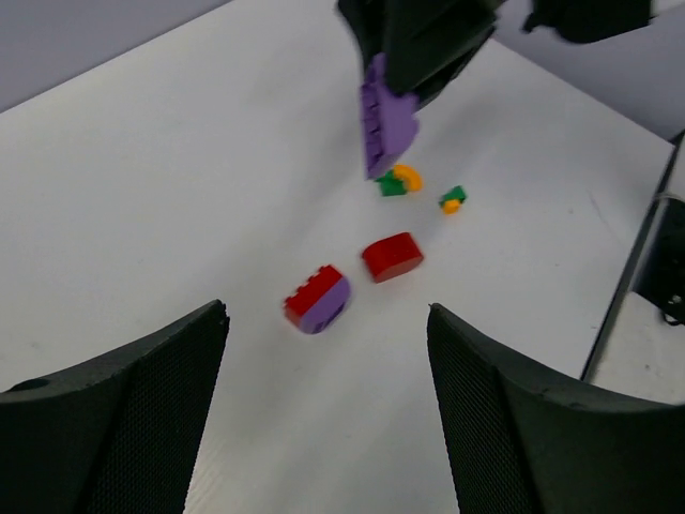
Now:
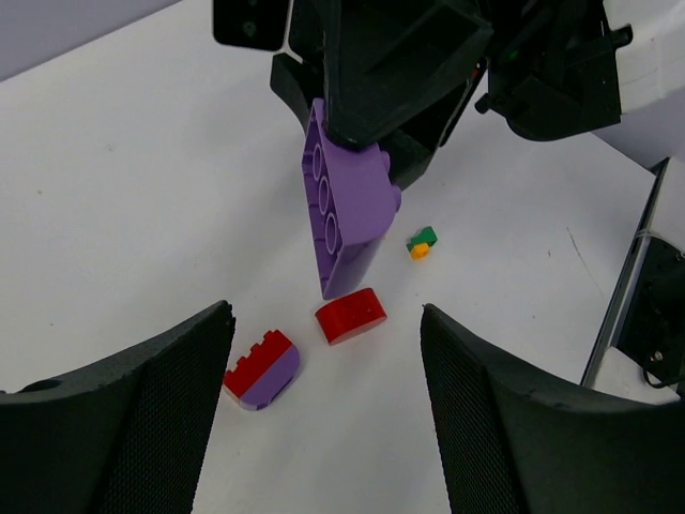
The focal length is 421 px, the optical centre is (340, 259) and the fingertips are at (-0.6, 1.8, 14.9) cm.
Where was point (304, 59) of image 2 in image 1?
[369, 1]
